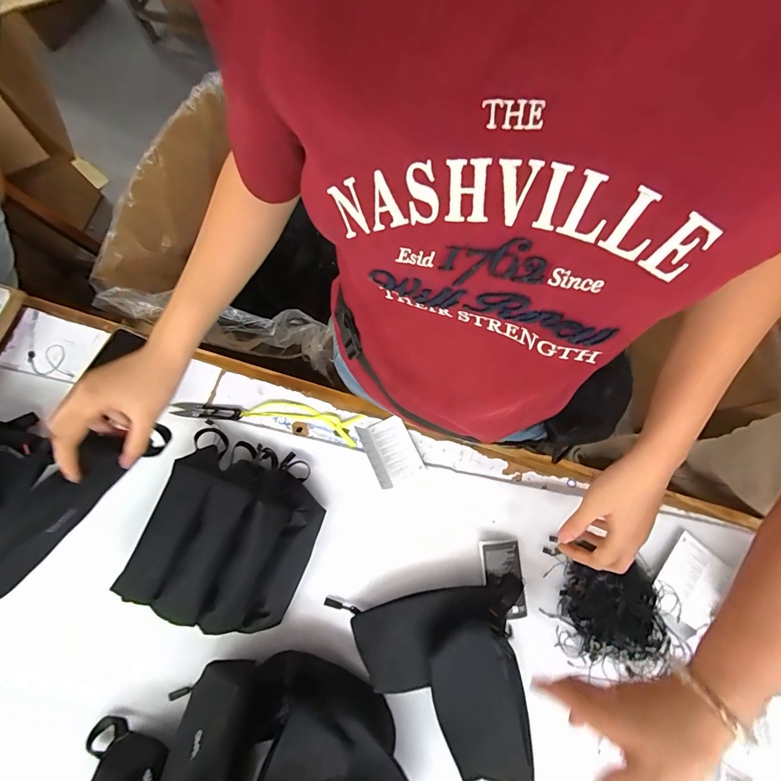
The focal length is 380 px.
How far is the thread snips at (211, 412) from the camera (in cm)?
53.7
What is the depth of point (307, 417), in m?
0.534
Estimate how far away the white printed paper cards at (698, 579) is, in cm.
48.0
